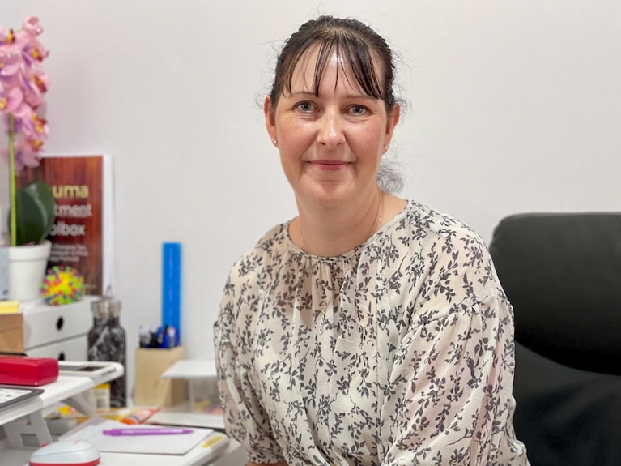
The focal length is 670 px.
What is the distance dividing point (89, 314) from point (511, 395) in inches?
47.3

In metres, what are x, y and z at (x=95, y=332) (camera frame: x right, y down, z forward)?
(-0.55, 0.26, 1.74)

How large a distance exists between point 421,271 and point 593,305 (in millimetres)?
337

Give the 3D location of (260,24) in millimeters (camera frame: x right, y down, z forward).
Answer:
(-128, -530, 1717)

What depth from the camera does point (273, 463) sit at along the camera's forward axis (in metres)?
1.27

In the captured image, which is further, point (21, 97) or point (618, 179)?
point (21, 97)

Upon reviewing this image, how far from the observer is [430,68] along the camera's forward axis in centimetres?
159

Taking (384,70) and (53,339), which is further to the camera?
(53,339)

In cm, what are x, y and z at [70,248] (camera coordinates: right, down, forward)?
(-68, 4, 192)

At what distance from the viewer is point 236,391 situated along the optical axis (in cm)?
126

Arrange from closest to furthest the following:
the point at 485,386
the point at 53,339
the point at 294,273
the point at 485,386, the point at 294,273, the point at 53,339

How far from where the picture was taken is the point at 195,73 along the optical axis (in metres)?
1.78

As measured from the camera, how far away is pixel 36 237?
6.17 feet

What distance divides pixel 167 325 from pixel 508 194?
94 centimetres

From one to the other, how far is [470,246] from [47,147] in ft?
4.49

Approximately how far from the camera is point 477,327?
102 centimetres

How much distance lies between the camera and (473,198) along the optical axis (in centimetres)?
158

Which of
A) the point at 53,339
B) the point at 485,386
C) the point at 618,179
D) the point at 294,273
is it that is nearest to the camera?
the point at 485,386

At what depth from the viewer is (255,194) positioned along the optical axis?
1.75 m

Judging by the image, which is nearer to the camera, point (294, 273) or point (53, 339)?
point (294, 273)

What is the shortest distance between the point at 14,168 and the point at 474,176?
1.28 metres

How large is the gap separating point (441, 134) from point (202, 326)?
81 centimetres

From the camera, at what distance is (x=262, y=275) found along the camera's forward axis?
1279 mm
